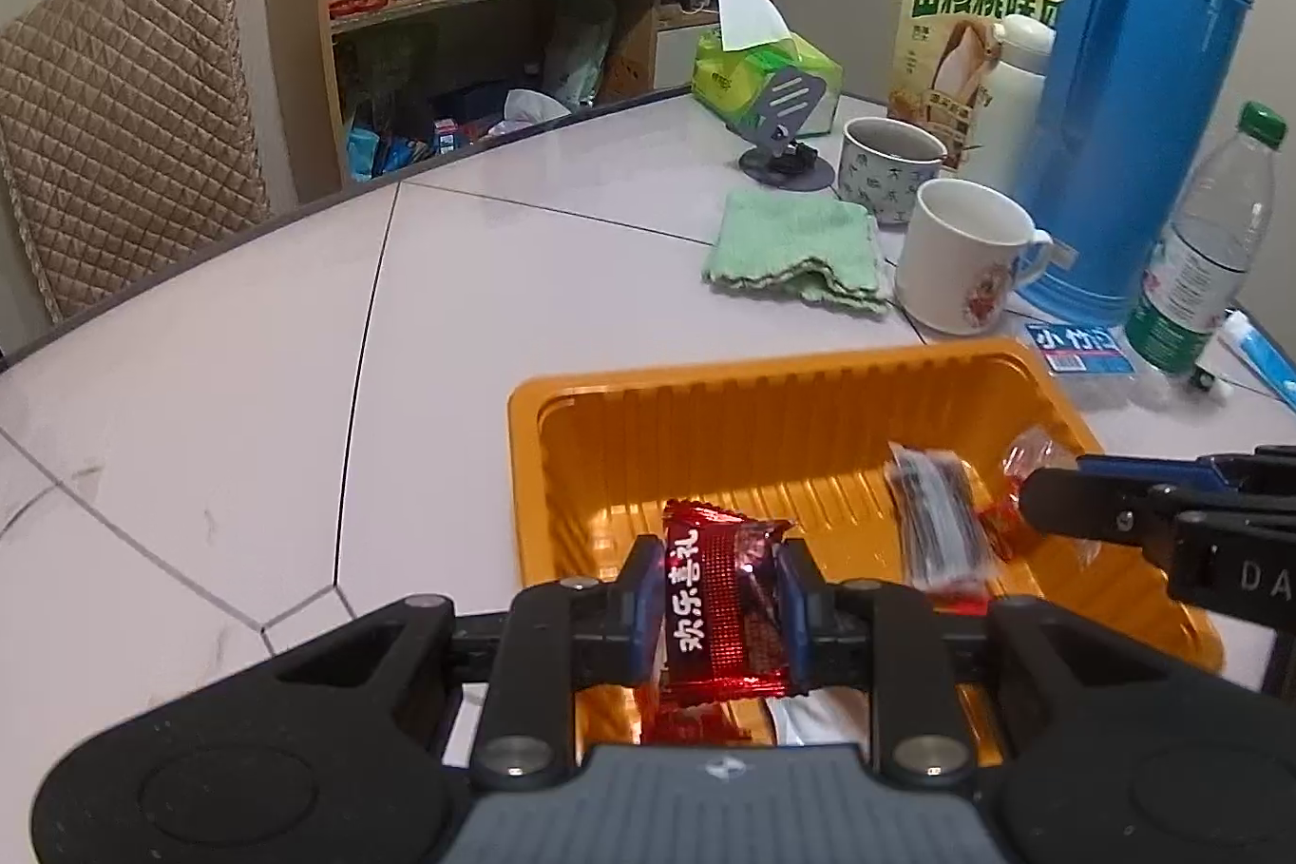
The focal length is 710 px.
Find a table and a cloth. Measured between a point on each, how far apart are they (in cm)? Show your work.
Table: at (220, 387), depth ≈ 35.6 cm
Cloth: at (796, 245), depth ≈ 48.5 cm
Offset across the image ≈ 37.3 cm
Depth offset = 48.5 - 35.6 = 12.9 cm
Straight-line distance = sqrt(offset across the image^2 + depth offset^2) = sqrt(37.3^2 + 12.9^2) = 39.5 cm
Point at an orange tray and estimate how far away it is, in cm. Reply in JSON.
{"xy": [591, 433], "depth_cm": 31.1}
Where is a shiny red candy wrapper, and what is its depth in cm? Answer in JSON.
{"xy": [719, 616], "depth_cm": 14.5}
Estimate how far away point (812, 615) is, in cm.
10.7
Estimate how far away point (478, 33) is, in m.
1.258
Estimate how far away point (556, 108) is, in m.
1.144
